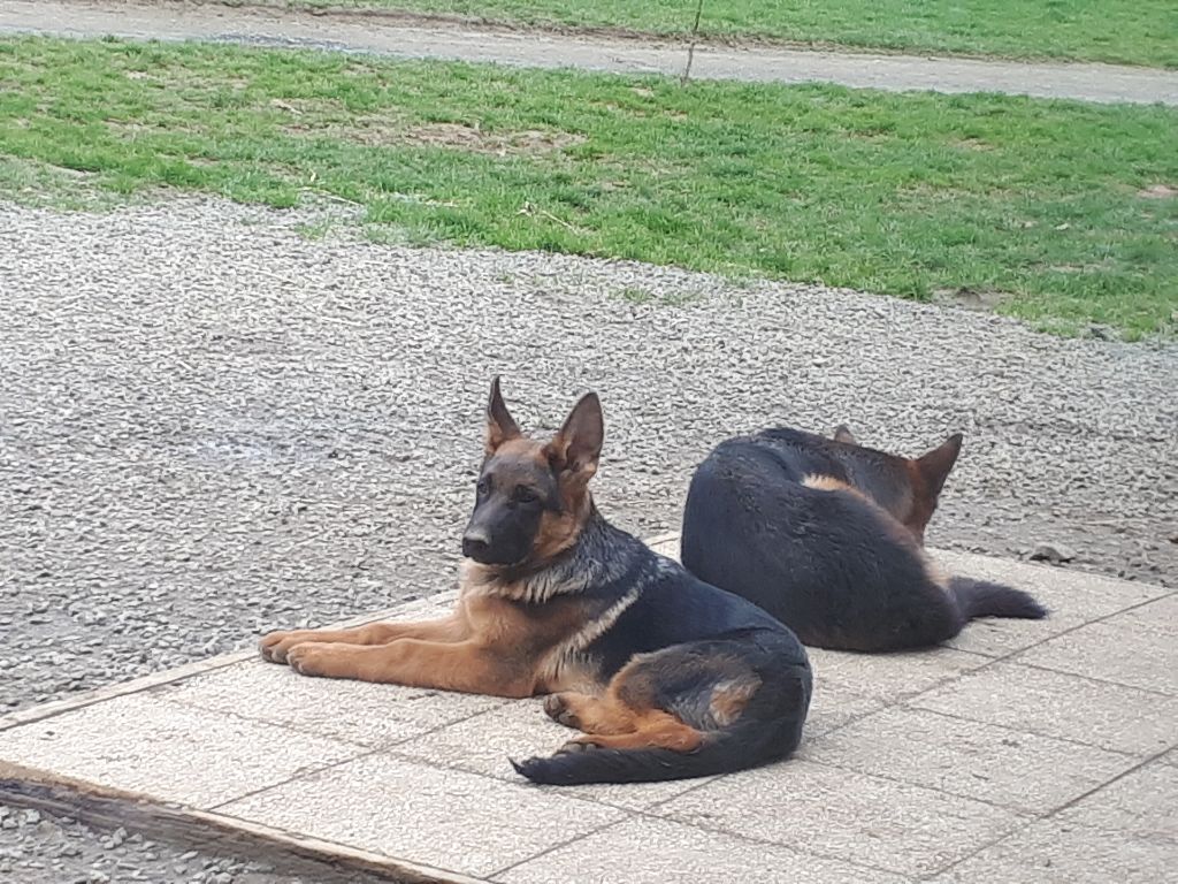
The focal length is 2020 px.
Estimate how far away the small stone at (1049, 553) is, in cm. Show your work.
Edges: (1033, 550), (1073, 559)
Real size: about 17.2 cm
Size in pixels = sqrt((1073 - 1033)^2 + (559 - 550)^2) = 41 px
Depth = focal length * real size / size in pixels = 2020 * 17.2 / 41 = 847.4 cm
